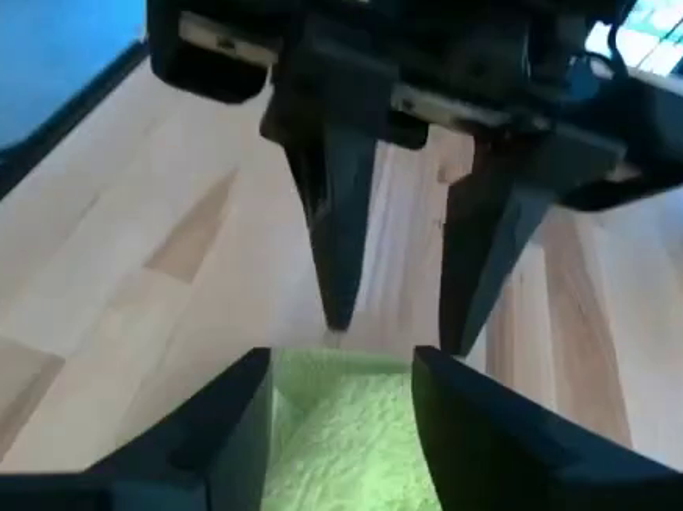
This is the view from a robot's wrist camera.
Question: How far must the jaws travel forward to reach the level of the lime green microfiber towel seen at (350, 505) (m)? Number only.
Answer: 0.082

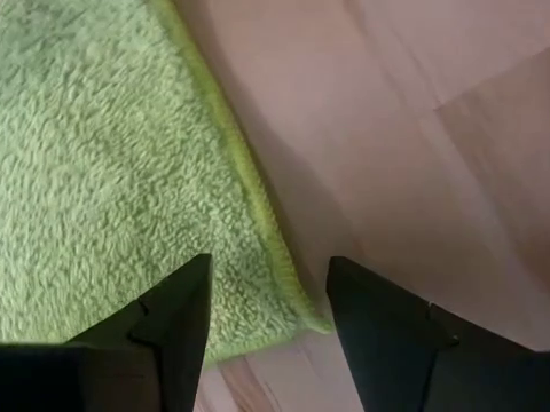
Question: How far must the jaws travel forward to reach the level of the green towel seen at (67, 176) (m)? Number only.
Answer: 0.023

